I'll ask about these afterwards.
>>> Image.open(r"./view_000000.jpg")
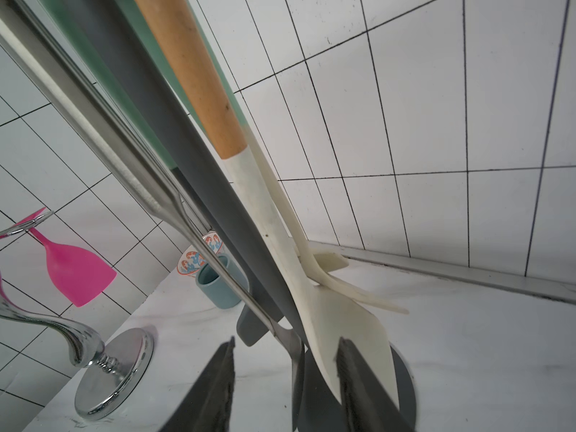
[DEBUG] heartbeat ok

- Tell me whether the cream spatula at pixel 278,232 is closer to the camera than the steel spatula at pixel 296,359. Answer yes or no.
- Yes.
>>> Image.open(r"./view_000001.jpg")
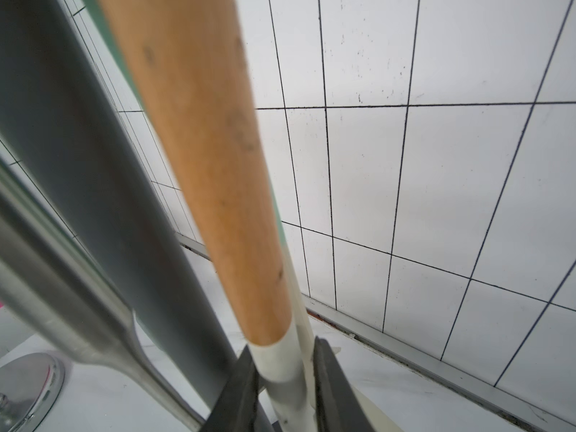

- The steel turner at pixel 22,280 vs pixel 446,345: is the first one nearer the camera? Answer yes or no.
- Yes.
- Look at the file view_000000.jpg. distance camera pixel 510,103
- Maybe 8.5 inches.
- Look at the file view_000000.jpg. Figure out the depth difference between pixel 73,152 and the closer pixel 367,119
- About 9.5 inches.
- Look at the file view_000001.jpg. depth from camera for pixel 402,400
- That's 11.5 inches.
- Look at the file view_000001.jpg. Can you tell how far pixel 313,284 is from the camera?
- Roughly 16.3 inches.
